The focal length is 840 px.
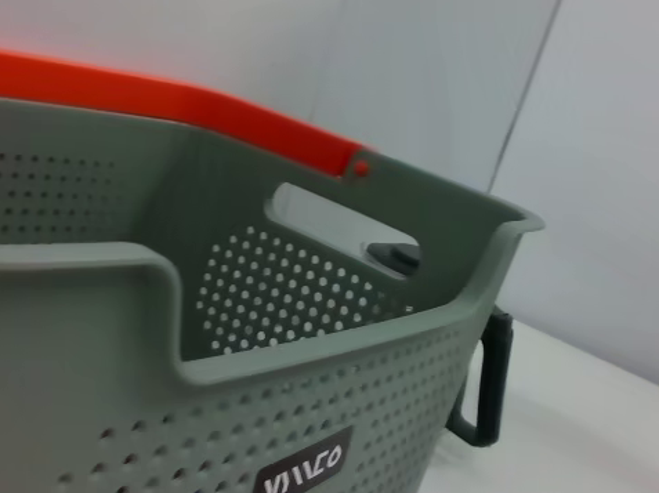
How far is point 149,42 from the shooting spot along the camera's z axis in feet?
1.651

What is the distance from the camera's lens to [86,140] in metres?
0.481

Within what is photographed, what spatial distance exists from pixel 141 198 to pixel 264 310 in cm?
10.5

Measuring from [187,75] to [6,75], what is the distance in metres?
0.133

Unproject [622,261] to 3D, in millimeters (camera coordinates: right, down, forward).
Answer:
(315, 17, 920)

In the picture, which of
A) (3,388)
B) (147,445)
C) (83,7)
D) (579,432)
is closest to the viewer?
(3,388)

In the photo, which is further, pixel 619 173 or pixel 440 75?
pixel 619 173

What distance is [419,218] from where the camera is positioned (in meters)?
0.469

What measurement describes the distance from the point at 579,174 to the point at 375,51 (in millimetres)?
349

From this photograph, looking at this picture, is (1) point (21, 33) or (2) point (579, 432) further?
(2) point (579, 432)

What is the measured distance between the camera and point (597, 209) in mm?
929

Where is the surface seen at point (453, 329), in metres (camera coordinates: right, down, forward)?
(0.055, 0.037, 0.374)

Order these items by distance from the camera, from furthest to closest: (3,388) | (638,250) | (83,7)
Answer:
(638,250), (83,7), (3,388)

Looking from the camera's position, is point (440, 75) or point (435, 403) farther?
point (440, 75)

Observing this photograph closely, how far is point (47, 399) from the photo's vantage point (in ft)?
0.627

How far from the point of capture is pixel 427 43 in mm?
754

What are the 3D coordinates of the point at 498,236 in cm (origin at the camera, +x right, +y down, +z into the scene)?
(7.3, -0.4, 36.7)

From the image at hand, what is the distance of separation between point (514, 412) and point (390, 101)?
0.937ft

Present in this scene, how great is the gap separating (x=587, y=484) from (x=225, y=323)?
288mm

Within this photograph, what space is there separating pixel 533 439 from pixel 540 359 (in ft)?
0.685

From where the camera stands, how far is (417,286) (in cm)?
47.1

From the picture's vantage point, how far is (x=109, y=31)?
47.8cm

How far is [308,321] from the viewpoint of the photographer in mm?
513
